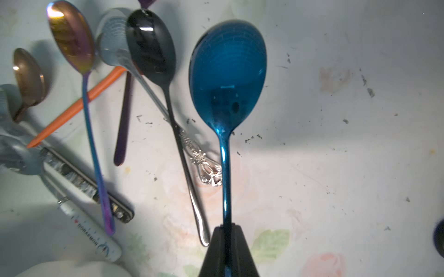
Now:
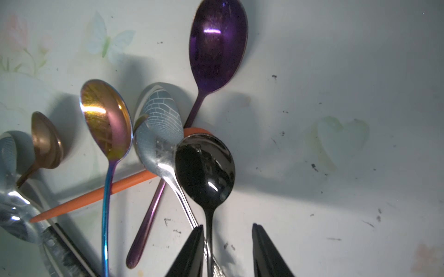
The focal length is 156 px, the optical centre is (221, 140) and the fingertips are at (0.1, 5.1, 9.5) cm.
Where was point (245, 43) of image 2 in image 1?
out of view
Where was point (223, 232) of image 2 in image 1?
[184, 110]
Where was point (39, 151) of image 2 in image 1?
[24, 83]
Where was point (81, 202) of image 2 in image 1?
[64, 117]
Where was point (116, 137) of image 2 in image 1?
[81, 43]
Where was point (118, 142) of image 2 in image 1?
[84, 49]
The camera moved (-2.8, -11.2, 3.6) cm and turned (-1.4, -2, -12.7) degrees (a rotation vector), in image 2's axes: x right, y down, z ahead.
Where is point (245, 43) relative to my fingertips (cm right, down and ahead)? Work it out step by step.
Same point in image 1: out of view, so can't triangulate
Estimated depth ≈ 10.4 cm
Right of the camera ≈ 1.6 cm
Down from the camera ≈ -6.1 cm
Offset = (right, down, depth) - fingertips = (1.6, -6.1, 10.4) - (0.1, 5.1, 9.5) = (1.5, -11.2, 0.9) cm
Between the fingers? no
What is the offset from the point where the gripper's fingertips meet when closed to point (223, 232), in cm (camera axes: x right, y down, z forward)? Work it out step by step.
Same point in image 1: (184, 110)
Lens distortion: small
Without the rotation = (184, 110) rotated by (1.4, 2, 12.7) degrees = (197, 99)
Disparity in y = 99 - 232 = -133 px
Pixels from centre = 99 - 140 = -41 px
Depth = (focal length × move down - pixels from centre × move ahead) / disparity = (156 × (-11.2) - (-41) × 3.6) / (-133) = (-1747.2 - (-147.6)) / (-133) = -1599.6 / (-133) = 12.0 cm
Right of the camera ≈ 0.1 cm
Down from the camera ≈ 6.6 cm
Offset = (right, down, depth) - fingertips = (0.1, 6.6, 12.0) - (0.1, 5.1, 9.5) = (0.0, 1.5, 2.5) cm
Between the fingers? no
